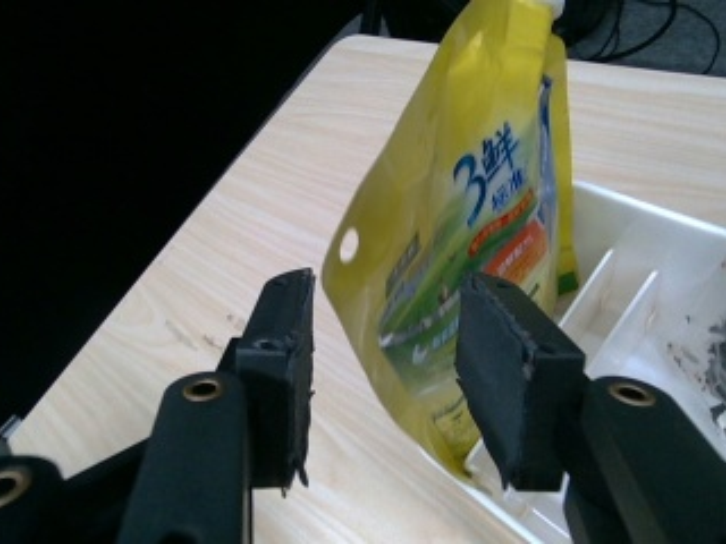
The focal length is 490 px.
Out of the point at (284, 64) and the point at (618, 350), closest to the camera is the point at (618, 350).
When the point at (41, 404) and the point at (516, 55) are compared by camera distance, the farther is the point at (41, 404).
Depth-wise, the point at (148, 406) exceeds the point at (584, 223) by 12 cm.
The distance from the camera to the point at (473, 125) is 15 cm.
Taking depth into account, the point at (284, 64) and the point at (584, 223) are 102 cm apart.
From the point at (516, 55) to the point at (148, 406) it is 34 cm.
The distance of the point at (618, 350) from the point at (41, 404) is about 43 cm.
